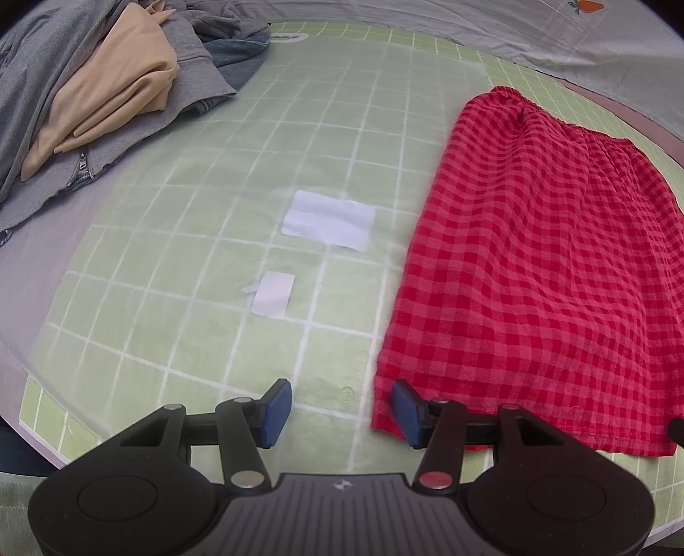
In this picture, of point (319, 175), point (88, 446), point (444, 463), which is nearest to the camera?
point (444, 463)

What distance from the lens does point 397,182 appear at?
8.82 inches

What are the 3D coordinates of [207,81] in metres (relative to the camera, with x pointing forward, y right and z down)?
(0.250, -0.142, -0.244)

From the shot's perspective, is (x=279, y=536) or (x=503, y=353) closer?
(x=279, y=536)

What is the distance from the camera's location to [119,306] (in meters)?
0.180

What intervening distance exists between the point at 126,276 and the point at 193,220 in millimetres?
64

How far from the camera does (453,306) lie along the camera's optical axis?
16.6 centimetres

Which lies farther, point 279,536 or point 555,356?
point 555,356

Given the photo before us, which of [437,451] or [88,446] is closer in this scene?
[437,451]

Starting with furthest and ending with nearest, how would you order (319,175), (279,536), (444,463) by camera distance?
(319,175)
(444,463)
(279,536)

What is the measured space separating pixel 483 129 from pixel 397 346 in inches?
9.07

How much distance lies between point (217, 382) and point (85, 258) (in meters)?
0.164

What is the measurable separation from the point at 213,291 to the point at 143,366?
0.065 metres

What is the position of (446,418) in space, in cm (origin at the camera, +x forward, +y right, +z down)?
(8.9, 3.2, 3.2)

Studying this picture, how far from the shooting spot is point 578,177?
8.43 inches

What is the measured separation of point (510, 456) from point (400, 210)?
0.183 metres

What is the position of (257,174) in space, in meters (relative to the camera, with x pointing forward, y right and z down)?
(0.224, -0.065, -0.106)

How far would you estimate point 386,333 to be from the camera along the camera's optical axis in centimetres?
17.3

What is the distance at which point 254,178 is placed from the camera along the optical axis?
22.2 centimetres

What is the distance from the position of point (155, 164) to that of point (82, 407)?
214 mm

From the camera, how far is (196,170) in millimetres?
227

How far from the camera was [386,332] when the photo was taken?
7.03 inches

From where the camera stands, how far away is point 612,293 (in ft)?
0.625
